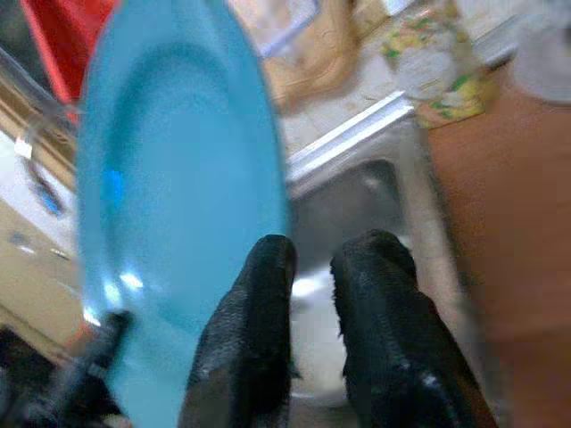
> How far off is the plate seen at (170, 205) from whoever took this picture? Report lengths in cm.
22.3 cm
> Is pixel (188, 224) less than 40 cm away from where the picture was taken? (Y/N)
Y
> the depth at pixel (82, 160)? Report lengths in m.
0.273 m
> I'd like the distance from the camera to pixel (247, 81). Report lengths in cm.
12.5 cm
